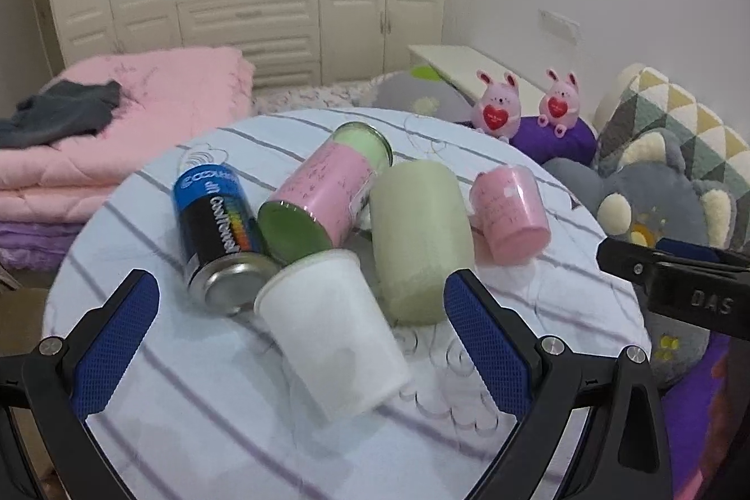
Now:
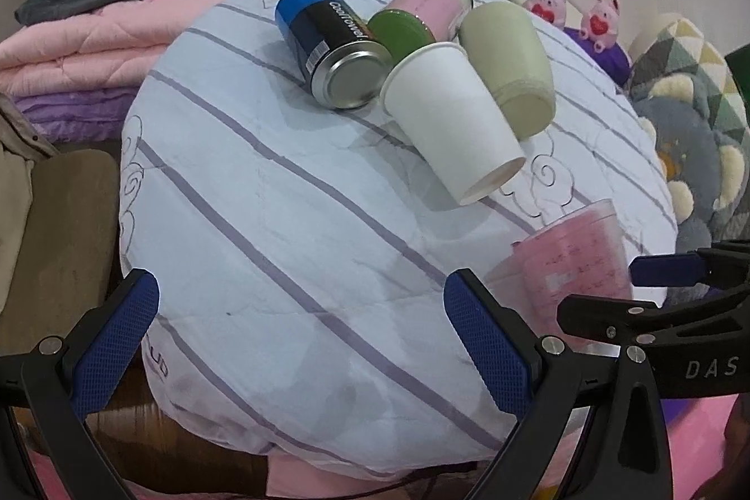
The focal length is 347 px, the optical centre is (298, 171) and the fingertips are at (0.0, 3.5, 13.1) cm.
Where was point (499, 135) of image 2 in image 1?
[378, 362]
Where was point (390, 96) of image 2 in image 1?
[263, 314]
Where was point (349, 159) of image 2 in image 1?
[227, 374]
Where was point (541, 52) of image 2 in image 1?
[456, 220]
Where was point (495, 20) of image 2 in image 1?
[406, 186]
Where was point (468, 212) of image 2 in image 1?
[356, 424]
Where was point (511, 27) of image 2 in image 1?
[422, 195]
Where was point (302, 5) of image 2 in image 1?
[187, 200]
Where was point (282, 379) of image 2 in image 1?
out of view
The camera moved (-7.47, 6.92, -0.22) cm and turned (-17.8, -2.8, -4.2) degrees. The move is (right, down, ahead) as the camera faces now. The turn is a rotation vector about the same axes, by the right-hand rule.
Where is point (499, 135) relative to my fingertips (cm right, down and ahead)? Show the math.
Match in image 1: (378, 362)
Lens distortion: too large to triangulate
Depth by eye ≈ 17.0 cm
Right of the camera ≈ 11.3 cm
Down from the camera ≈ -2.0 cm
From the fingertips = (right, down, depth) - fingertips = (11.3, -2.0, 17.0) - (0.0, 3.5, 13.1) = (11.3, -5.5, 3.9) cm
If I closed now, would that point be between the fingertips? no
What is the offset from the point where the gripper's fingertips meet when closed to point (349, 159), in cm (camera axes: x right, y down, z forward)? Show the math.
Match in image 1: (227, 374)
Lens distortion: too large to triangulate
Depth by eye ≈ 22.6 cm
Right of the camera = (x - centre x) × depth / focal length = (349 - 298) × 22.6 / 347 = 3.3 cm
Down from the camera = (y - centre y) × depth / focal length = (159 - 171) × 22.6 / 347 = -0.8 cm
From the fingertips = (right, down, depth) - fingertips = (3.3, -0.8, 22.6) - (0.0, 3.5, 13.1) = (3.3, -4.3, 9.5) cm
If I closed now, would that point be between the fingertips? no
